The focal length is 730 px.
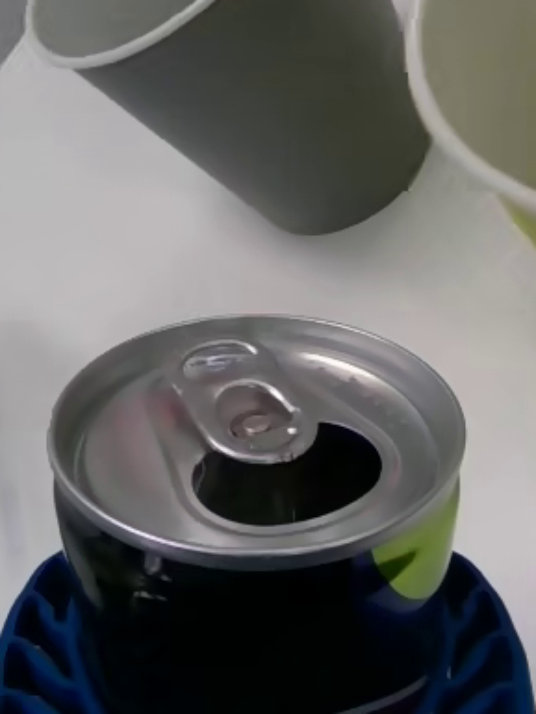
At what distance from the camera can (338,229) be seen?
0.531m

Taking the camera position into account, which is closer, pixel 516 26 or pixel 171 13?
pixel 516 26

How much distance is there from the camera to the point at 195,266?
593 millimetres

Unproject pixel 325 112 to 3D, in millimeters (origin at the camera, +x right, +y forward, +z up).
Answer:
(34, 425, 145)

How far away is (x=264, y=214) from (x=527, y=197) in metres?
0.356

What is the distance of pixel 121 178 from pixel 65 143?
12.3 centimetres

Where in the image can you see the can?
(262,553)

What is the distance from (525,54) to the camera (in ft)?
1.010

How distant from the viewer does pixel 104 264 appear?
0.654 metres

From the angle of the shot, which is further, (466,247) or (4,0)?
(4,0)

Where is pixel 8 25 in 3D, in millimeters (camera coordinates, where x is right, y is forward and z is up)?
(-549, 1484, 702)

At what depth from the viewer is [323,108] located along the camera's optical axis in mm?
422

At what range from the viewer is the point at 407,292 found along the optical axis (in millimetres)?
481

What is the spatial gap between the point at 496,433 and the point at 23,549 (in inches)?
14.04

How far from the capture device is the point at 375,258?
50.6 centimetres

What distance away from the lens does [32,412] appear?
0.616m

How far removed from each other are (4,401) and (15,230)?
0.682 ft

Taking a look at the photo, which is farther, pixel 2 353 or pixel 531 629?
pixel 2 353
